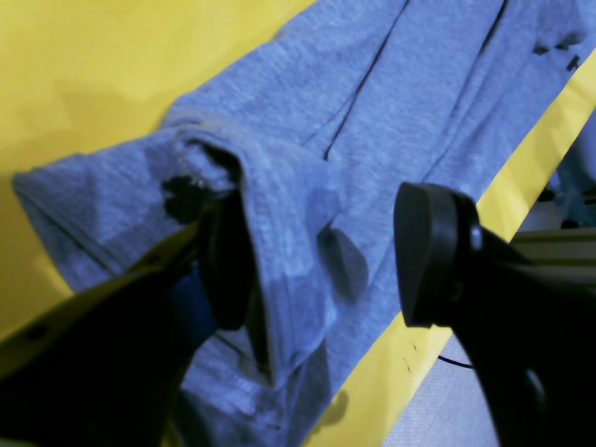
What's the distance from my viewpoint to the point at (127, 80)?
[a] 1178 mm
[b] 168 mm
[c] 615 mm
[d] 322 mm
[b]
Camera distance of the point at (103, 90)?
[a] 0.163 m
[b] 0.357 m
[a]
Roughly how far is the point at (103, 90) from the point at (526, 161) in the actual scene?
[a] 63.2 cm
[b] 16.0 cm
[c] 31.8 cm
[c]
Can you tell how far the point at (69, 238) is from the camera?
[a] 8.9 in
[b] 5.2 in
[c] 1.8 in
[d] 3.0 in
[b]
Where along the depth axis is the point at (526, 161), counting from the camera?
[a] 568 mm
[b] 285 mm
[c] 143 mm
[b]
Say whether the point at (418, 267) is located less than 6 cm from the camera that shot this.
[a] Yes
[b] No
[b]
